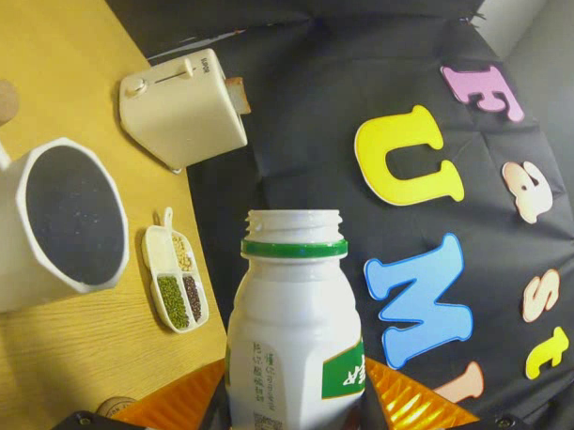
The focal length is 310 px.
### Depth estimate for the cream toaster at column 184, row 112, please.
It's about 368mm away.

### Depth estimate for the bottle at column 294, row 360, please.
It's about 88mm away.

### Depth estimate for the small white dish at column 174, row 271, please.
It's about 361mm away.

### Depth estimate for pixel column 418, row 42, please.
It's about 787mm away.

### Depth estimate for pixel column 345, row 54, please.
It's about 778mm away.

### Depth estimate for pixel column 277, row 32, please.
It's about 759mm away.

